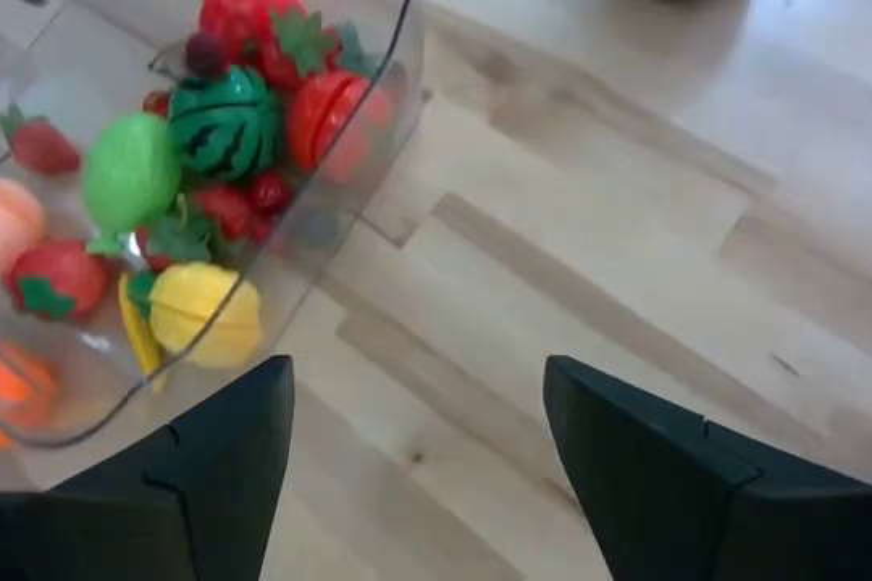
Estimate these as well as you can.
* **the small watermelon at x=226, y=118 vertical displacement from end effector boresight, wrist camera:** up: 4.4 centimetres
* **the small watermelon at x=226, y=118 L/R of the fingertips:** left
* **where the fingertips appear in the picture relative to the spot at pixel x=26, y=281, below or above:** below
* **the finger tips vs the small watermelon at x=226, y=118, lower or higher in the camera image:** lower
